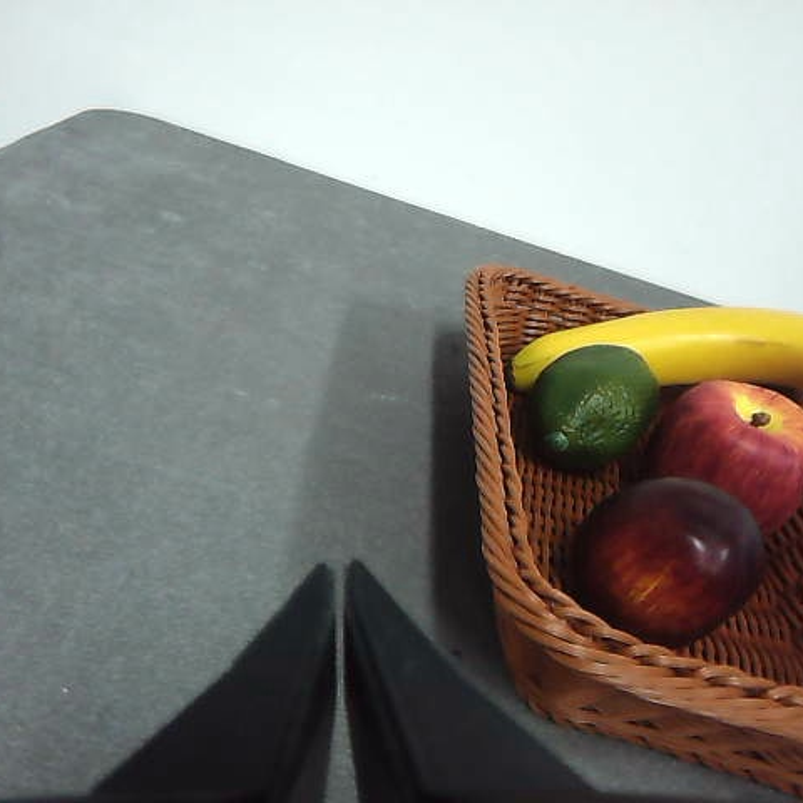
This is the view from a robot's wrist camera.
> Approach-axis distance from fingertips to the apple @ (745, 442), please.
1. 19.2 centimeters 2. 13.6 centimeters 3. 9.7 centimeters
1.
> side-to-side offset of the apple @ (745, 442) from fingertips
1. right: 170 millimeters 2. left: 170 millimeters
1.
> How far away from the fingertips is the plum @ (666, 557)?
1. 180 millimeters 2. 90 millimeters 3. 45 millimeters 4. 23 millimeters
1.
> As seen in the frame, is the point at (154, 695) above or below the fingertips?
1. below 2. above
1.
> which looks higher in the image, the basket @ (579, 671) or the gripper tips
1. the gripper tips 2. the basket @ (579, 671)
1.
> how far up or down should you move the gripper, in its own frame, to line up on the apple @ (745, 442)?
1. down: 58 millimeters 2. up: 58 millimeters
1.
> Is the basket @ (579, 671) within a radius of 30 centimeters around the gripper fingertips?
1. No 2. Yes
2.
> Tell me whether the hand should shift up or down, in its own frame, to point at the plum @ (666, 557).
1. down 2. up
1.
